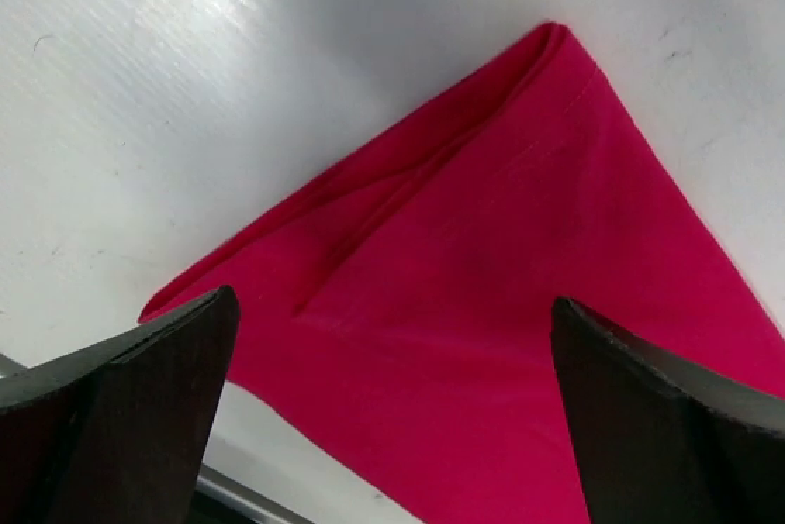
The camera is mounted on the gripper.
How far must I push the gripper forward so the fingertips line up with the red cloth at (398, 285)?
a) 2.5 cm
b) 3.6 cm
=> b
